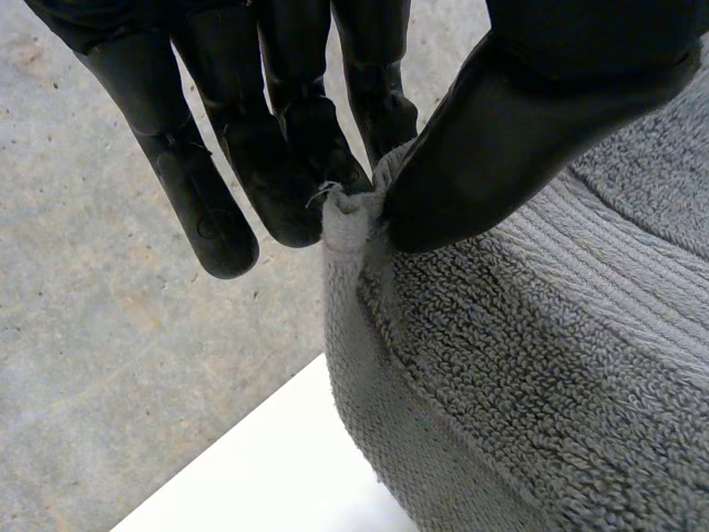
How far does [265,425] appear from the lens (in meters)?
0.430

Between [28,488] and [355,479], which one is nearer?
[355,479]

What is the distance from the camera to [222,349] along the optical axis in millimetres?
463

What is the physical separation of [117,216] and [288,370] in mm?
239

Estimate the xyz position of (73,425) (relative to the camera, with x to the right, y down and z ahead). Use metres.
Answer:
(-0.267, 0.147, 0.409)

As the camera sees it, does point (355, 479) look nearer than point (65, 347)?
Yes

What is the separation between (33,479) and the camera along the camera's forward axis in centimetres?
39.6

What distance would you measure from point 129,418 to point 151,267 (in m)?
0.151

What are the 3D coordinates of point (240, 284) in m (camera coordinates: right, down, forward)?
(-0.124, 0.016, 0.472)

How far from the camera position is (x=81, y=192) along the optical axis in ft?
1.365

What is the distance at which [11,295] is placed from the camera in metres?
0.393

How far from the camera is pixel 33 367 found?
0.398m

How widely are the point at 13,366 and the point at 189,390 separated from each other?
0.155m

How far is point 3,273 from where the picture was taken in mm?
391

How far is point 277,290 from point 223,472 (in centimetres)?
19.0

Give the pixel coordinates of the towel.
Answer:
(531, 365)

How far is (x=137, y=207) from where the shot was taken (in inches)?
17.13
